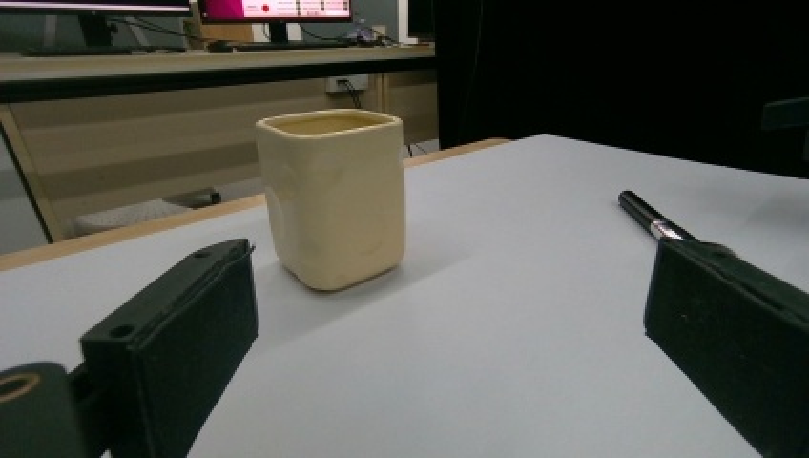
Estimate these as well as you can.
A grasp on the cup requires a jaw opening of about 9.2 cm.
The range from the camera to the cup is 24.5 cm.
